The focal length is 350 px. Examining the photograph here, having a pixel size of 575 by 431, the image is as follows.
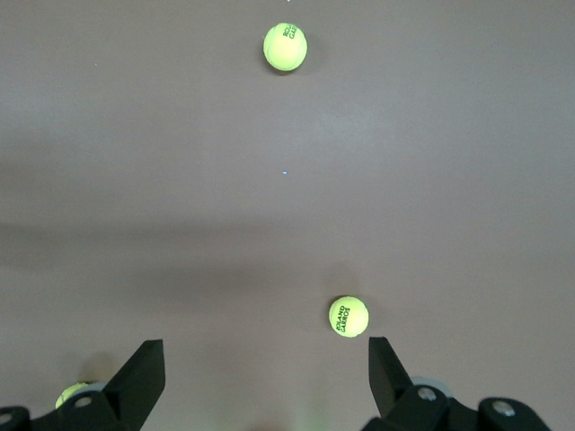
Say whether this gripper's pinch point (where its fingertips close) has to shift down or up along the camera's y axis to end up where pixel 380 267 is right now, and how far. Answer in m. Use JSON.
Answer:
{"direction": "down", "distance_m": 0.032}

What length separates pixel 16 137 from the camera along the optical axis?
23.49 inches

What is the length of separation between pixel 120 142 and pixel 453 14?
0.60 m

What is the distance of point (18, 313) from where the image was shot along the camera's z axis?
64.4 cm

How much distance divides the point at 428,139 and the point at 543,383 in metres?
0.53

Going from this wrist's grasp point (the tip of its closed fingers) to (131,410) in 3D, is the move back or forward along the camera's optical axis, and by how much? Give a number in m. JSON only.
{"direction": "back", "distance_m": 0.042}

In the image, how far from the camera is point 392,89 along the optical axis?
587 mm

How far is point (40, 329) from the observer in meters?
0.65

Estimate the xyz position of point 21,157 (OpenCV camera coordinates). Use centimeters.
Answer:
(-46.9, -10.4, 60.2)

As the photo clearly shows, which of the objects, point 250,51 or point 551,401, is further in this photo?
point 551,401

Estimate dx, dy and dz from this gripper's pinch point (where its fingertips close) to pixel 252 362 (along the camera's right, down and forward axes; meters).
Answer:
(-0.061, 0.217, 0.496)

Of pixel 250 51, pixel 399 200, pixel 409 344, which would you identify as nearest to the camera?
pixel 250 51

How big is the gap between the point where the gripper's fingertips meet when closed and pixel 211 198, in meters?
0.48

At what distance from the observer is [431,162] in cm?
60.5

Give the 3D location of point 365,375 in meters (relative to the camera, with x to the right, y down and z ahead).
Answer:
(0.145, 0.305, 0.664)

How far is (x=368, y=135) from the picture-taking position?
23.54 inches

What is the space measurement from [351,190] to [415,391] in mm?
519

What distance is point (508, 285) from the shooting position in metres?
0.64

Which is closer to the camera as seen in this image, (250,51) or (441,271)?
(250,51)

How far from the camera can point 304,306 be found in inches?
25.32

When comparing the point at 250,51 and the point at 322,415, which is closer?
the point at 250,51

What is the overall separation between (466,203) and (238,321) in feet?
1.53

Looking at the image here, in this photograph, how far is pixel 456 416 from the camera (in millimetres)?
100

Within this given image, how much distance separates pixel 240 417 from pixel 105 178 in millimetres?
519

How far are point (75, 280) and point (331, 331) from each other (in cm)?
48.2

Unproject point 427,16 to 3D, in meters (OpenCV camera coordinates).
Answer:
(0.228, -0.332, 0.570)

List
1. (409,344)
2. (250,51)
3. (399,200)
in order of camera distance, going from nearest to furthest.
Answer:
(250,51) → (399,200) → (409,344)
